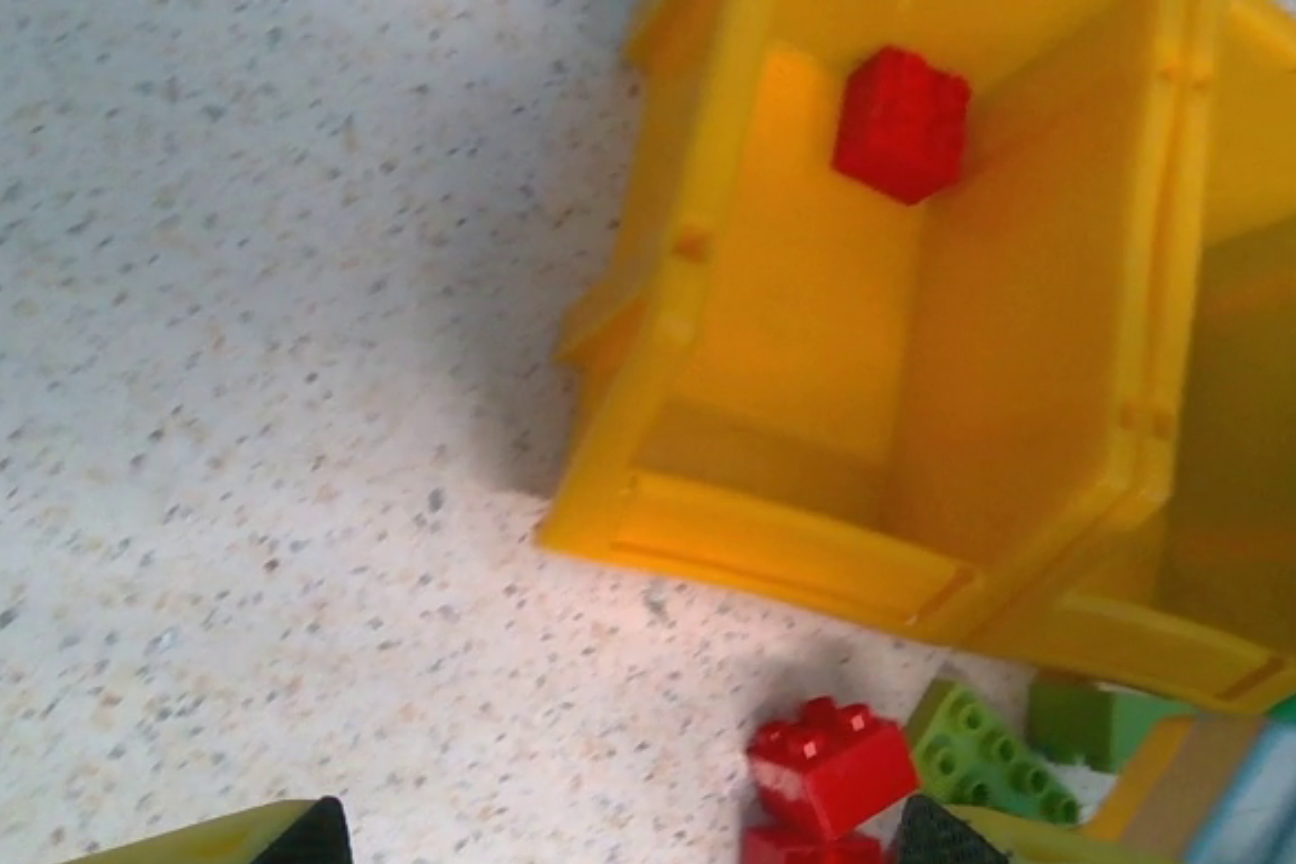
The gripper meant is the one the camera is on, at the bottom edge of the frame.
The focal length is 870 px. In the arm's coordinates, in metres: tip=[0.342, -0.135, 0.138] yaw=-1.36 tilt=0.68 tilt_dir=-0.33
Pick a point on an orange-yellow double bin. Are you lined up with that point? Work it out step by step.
Orange-yellow double bin: at (1004, 415)
Going straight down, the gripper lands at: (424, 716)
Offset right in the image ≈ 0.144 m
Offset up in the image ≈ 0.079 m
Image right, in the arm's axes = (cos(yaw), sin(yaw)) = (cos(-1.36), sin(-1.36)) = (0.209, -0.978)
Image up, in the arm's axes = (-sin(yaw), cos(yaw)) = (0.978, 0.209)
Move = offset right × image right + offset up × image up = 0.144 × (0.209, -0.978) + 0.079 × (0.978, 0.209) = (0.107, -0.124) m
Target = tip + move = (0.342, -0.135) + (0.107, -0.124) = (0.449, -0.259) m
Distance to move = √(0.107² + (-0.124)²) = 0.164 m
Lined up (within 0.02 m)? 0.164 ≥ 0.02, so no
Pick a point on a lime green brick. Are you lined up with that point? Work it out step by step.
Lime green brick: at (1080, 721)
Going straight down, the gripper lands at: (424, 716)
Offset right in the image ≈ 0.195 m
Offset up in the image ≈ -0.006 m
Image right, in the arm's axes = (cos(yaw), sin(yaw)) = (cos(-1.36), sin(-1.36)) = (0.209, -0.978)
Image up, in the arm's axes = (-sin(yaw), cos(yaw)) = (0.978, 0.209)
Move = offset right × image right + offset up × image up = 0.195 × (0.209, -0.978) + (-0.006) × (0.978, 0.209) = (0.035, -0.192) m
Target = tip + move = (0.342, -0.135) + (0.035, -0.192) = (0.377, -0.327) m
Distance to move = √(0.035² + (-0.192)²) = 0.195 m
Lined up (within 0.02 m)? 0.195 ≥ 0.02, so no
